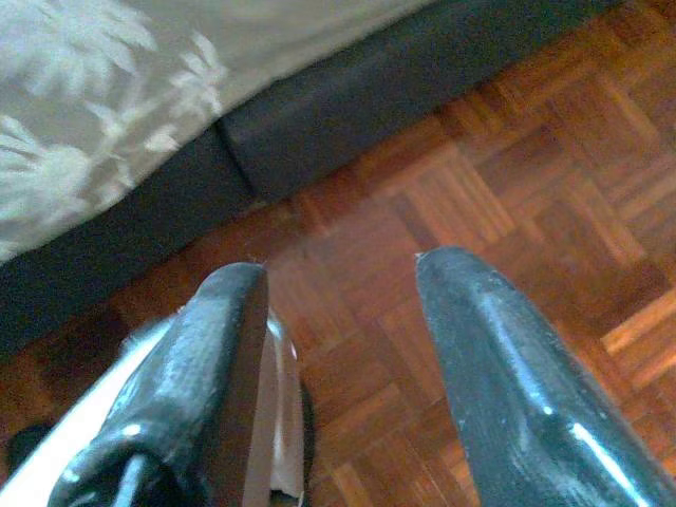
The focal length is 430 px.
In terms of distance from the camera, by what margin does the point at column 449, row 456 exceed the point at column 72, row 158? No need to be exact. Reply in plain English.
With the point at column 72, row 158 set to zero depth, the point at column 449, row 456 sits at 285 mm.
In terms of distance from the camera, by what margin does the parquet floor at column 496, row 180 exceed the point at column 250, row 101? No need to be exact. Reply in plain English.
With the point at column 250, row 101 set to zero depth, the parquet floor at column 496, row 180 sits at 277 mm.
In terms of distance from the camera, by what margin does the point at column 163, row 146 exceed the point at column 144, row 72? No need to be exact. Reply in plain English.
With the point at column 144, row 72 set to zero depth, the point at column 163, row 146 sits at 71 mm.
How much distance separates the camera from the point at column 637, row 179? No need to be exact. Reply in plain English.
The photo places the point at column 637, row 179 at a depth of 655 mm.
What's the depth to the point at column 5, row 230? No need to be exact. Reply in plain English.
The range from the camera to the point at column 5, row 230 is 315 mm.
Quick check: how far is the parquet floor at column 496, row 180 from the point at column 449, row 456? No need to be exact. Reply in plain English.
Going straight from the parquet floor at column 496, row 180 to the point at column 449, row 456 covers 410 mm.
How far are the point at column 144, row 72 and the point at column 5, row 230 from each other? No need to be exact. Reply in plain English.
The vector from the point at column 144, row 72 to the point at column 5, row 230 has a length of 162 mm.
